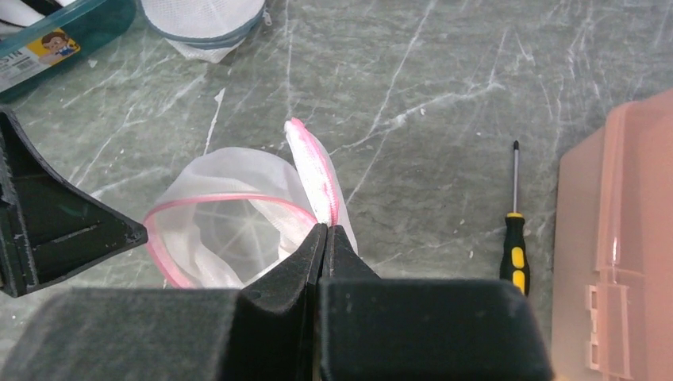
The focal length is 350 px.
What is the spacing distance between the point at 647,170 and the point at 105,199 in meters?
0.553

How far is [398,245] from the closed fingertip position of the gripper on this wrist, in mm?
266

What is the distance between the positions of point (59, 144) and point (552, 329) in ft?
2.025

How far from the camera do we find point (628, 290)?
269mm

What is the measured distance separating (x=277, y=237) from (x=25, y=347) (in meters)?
0.374

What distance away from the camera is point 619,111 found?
0.324 metres

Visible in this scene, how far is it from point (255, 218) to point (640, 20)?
0.605 m

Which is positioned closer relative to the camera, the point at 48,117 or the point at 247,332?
the point at 247,332

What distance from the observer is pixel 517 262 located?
0.373m

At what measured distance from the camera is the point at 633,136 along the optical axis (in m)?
0.307

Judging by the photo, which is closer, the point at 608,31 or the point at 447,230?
the point at 447,230

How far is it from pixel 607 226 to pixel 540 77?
0.249 meters

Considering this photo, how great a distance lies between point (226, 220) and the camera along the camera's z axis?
1.321 feet

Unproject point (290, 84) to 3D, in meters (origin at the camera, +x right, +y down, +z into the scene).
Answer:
(-0.069, -0.136, 0.449)

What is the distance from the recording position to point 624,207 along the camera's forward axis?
0.970 ft

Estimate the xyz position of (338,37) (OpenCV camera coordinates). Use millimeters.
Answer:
(-6, -206, 469)

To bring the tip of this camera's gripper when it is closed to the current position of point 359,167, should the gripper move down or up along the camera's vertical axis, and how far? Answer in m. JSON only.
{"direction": "up", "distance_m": 0.045}

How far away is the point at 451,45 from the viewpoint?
47.1 cm

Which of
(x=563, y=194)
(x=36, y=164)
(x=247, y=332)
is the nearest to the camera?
(x=247, y=332)

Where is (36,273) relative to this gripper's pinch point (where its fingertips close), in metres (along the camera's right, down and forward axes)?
(-0.166, 0.029, 0.042)

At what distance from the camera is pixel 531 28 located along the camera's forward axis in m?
0.482

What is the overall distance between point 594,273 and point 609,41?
14.42 inches

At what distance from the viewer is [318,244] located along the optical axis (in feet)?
0.374

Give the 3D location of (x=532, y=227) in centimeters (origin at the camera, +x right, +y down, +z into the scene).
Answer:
(22.9, 4.6, 41.2)

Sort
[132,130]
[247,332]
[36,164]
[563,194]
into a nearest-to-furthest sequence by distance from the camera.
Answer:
[247,332] < [36,164] < [563,194] < [132,130]

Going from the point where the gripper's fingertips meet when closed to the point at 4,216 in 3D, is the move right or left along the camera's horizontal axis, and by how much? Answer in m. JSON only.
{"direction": "left", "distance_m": 0.167}

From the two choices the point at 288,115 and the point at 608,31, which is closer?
the point at 288,115
